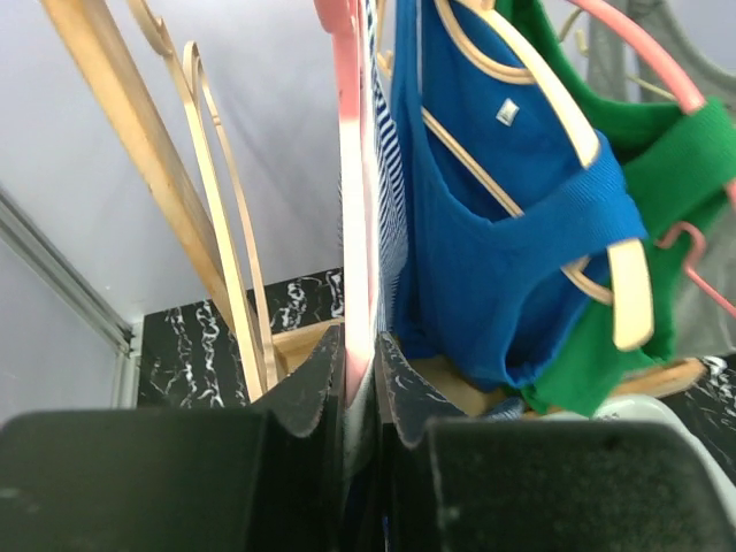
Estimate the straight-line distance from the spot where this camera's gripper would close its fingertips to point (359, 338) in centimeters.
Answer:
3.2

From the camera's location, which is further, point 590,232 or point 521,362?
point 521,362

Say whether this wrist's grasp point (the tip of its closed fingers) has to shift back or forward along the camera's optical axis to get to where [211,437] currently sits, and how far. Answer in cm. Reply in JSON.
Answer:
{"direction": "back", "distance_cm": 11.6}

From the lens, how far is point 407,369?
10.4cm

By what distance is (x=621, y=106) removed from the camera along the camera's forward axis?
0.30 metres

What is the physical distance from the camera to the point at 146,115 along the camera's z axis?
0.27 meters

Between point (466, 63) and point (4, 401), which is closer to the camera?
point (466, 63)

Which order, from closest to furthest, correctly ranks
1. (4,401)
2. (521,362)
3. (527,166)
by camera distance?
(527,166) → (521,362) → (4,401)

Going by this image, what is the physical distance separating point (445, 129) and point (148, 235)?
0.49 meters

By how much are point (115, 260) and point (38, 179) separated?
0.16 meters

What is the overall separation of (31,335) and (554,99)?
2.173ft

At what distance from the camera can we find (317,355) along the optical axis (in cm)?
11.3

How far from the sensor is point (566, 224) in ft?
0.94

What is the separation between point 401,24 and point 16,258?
570 mm

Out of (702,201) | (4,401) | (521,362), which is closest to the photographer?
(702,201)

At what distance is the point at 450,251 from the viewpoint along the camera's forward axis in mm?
416

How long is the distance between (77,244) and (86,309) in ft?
0.37

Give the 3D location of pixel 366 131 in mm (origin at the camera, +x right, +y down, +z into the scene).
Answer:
(-1, -47, 140)

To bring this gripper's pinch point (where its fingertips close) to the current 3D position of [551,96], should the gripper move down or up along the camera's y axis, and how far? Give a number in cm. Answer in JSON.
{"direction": "up", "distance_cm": 13.1}

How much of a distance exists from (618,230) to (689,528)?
0.27m

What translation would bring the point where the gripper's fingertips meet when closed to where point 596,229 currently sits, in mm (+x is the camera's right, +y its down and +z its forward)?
(139, -50, 121)

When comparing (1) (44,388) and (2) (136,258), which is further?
(2) (136,258)

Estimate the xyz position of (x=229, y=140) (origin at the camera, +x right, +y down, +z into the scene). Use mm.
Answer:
(-183, -182, 583)

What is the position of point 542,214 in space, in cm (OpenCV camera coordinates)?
(11.6, -4.4, 30.2)

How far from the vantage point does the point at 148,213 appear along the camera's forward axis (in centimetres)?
64.3

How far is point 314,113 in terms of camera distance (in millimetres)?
584

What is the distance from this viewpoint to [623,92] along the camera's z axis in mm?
446
